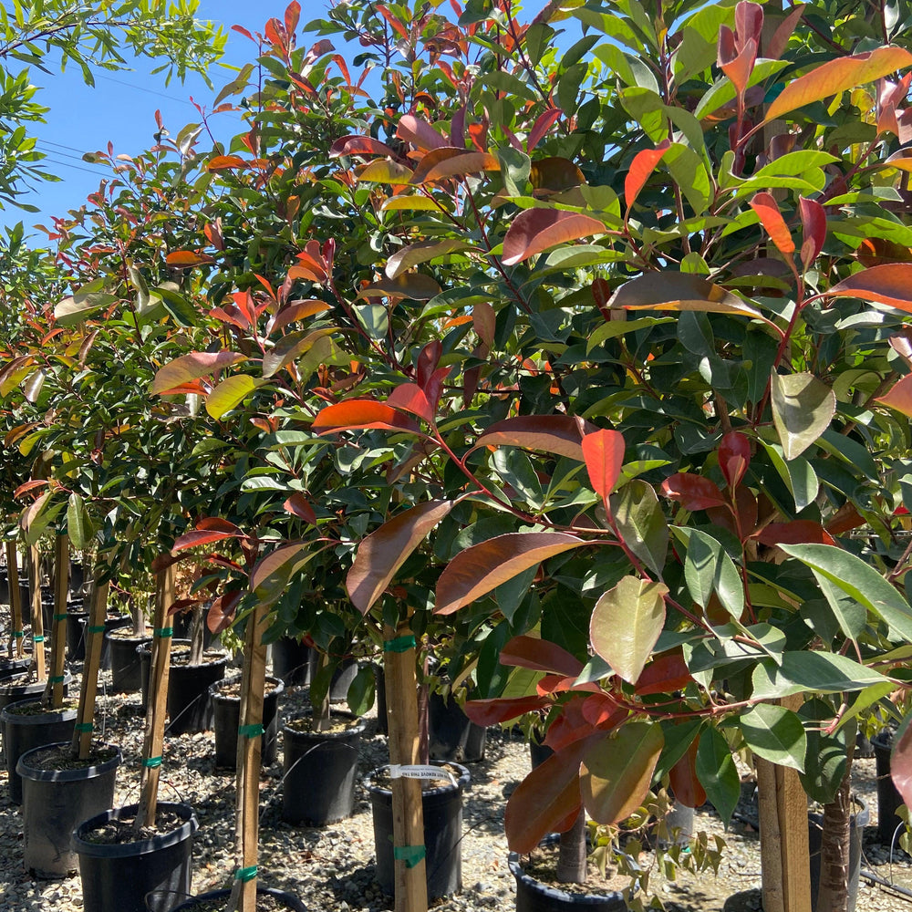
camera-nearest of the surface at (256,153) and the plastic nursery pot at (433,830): surface at (256,153)
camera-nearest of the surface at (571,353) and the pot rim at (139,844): surface at (571,353)
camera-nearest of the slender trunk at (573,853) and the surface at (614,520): surface at (614,520)
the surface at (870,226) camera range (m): 1.87
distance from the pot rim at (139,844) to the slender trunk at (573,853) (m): 1.31
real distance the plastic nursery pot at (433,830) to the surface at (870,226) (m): 2.79
